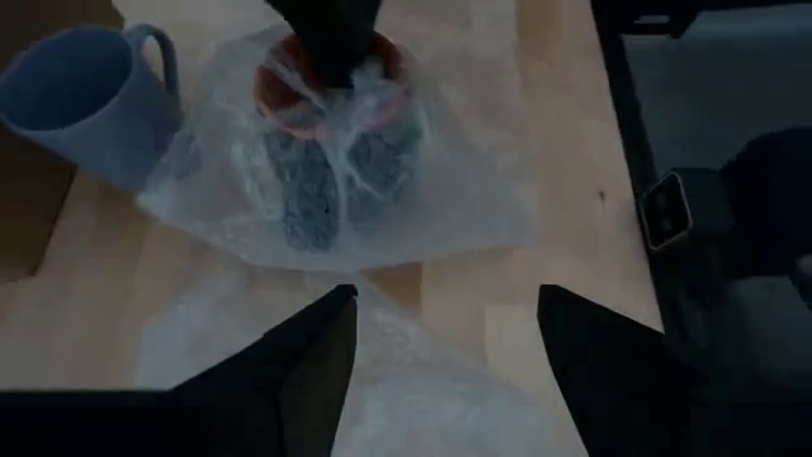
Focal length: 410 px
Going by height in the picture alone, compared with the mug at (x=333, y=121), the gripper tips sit lower.
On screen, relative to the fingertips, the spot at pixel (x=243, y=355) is lower.
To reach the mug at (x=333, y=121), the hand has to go left.
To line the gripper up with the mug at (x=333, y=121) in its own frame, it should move 50 mm left and 37 mm up.
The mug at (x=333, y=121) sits 211 mm from the camera.
